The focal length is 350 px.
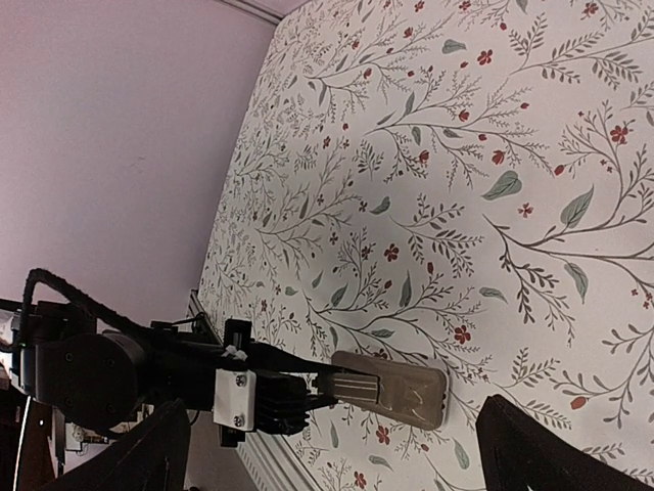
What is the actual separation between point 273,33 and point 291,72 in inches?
12.12

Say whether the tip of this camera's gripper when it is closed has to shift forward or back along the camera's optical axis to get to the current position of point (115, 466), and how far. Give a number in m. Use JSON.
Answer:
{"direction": "back", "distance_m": 0.037}

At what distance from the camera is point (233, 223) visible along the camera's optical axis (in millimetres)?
670

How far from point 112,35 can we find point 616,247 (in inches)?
35.90

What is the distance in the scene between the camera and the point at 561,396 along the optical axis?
0.563ft

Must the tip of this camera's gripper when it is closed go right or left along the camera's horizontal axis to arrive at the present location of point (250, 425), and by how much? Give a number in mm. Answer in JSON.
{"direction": "left", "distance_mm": 46}

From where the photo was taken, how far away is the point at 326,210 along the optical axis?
16.38 inches

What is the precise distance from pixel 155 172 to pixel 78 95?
26.4 cm

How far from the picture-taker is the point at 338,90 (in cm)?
44.2

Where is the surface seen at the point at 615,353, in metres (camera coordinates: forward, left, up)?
(0.150, -0.169, -0.064)

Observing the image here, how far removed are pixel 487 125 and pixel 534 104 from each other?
0.044m

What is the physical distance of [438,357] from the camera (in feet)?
0.839

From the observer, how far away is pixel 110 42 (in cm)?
58.4

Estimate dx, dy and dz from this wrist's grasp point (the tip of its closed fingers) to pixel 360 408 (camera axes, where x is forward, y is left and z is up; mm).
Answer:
(220, -29, -107)

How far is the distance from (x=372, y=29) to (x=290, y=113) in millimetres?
205

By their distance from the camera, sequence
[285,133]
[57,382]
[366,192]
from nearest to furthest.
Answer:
[57,382] → [366,192] → [285,133]

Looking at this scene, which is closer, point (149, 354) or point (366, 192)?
point (149, 354)

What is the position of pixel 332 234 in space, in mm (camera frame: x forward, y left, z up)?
(398, -4, 11)

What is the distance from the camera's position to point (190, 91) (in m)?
0.720

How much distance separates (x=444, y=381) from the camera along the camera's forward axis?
0.234 m

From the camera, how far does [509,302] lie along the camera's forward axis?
0.217 m

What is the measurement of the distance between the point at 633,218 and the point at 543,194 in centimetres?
6.7

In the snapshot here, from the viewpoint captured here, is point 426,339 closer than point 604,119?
No

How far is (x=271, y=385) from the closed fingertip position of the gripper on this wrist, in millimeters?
100

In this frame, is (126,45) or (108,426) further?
(126,45)

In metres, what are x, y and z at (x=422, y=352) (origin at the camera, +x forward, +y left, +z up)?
(0.270, -0.076, -0.088)

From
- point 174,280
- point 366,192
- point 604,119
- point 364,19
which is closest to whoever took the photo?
point 604,119
